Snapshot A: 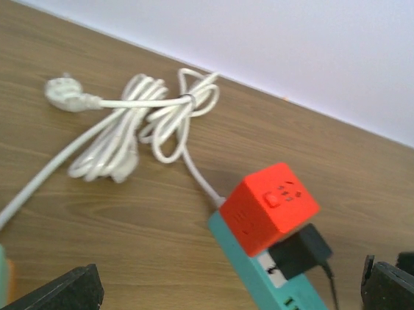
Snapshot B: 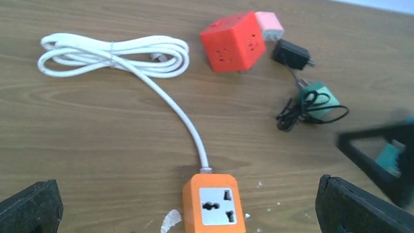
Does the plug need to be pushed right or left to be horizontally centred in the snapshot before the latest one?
right
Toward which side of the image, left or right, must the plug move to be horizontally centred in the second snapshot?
left
